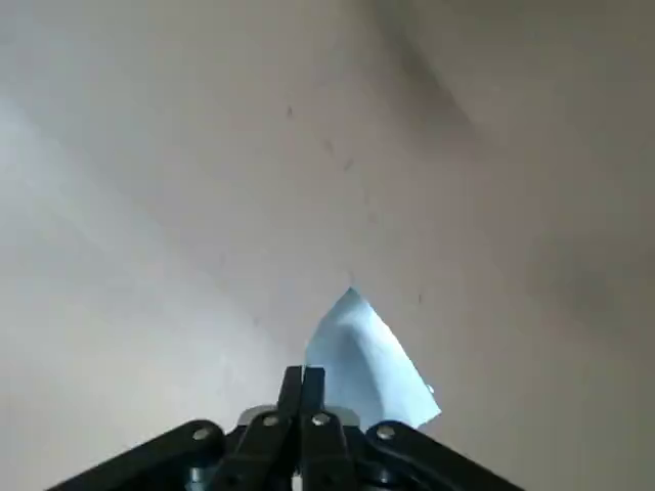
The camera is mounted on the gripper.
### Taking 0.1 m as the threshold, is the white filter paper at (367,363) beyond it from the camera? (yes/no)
yes

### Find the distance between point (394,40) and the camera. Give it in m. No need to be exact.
0.26 m

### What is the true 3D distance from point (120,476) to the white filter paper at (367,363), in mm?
98 mm

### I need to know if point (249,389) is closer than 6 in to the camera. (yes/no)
no

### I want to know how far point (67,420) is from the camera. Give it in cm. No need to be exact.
35 cm

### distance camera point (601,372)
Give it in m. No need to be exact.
0.33 m

